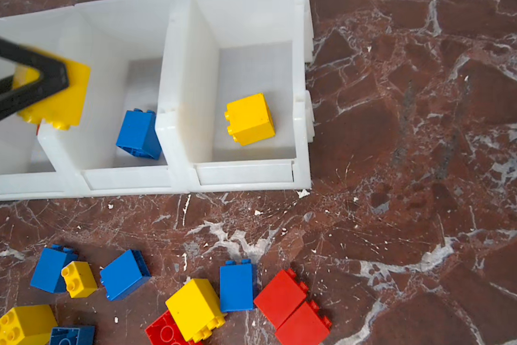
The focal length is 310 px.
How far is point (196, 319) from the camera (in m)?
0.27
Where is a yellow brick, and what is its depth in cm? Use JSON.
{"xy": [18, 335], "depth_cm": 29.3}
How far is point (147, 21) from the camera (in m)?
0.33
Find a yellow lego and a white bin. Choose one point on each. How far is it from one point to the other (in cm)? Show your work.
Yellow lego: at (251, 122), depth: about 30.8 cm
White bin: at (182, 50), depth: about 28.7 cm
Gap across the image: about 8.3 cm
Depth gap = 30.8 - 28.7 = 2.1 cm
Total distance = sqrt(gap across the image^2 + depth gap^2) = sqrt(8.3^2 + 2.1^2) = 8.6 cm
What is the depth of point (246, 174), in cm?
29.0
